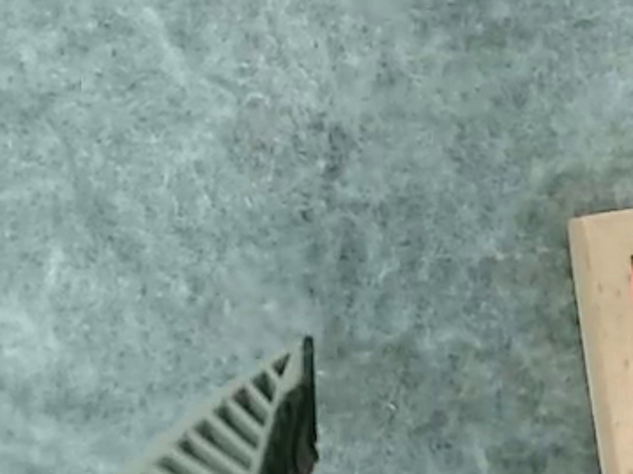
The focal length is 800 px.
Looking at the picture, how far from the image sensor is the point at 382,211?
0.169m

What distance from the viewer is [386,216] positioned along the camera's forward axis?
0.169 m

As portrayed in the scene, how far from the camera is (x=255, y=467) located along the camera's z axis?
0.316 ft

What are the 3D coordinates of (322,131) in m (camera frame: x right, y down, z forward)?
(0.001, -0.022, 0.169)

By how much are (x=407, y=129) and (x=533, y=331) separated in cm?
5.2

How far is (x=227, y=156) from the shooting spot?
167mm

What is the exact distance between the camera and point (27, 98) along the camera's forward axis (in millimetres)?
163

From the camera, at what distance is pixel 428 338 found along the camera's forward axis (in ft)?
0.550

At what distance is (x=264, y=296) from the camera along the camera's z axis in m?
0.164

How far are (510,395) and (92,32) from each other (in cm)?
11.4

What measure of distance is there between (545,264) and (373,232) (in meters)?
0.039

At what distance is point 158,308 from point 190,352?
0.011 m

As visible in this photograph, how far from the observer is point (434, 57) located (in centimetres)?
17.3

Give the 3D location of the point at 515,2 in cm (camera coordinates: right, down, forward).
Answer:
(4.4, -5.2, 17.6)

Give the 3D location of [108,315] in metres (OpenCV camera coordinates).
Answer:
(-0.040, 0.015, 0.161)

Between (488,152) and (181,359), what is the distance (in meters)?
0.078

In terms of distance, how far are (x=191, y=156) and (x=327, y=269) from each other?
3.6 cm

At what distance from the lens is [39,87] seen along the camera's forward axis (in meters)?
0.164
